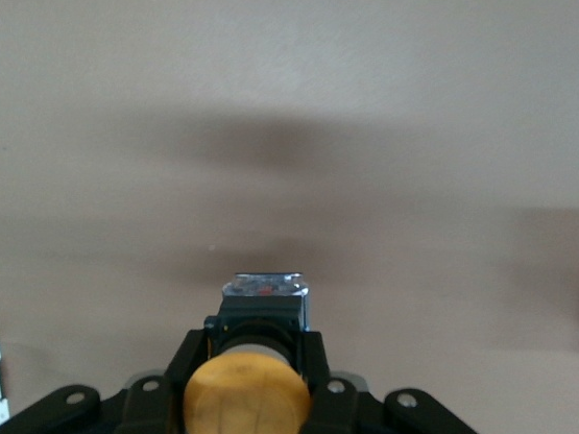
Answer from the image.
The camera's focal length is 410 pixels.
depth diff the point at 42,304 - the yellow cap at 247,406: 17.8 cm.
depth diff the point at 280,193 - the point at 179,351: 13.4 cm.
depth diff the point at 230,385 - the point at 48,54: -13.6 cm.
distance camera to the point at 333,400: 11.2 cm.
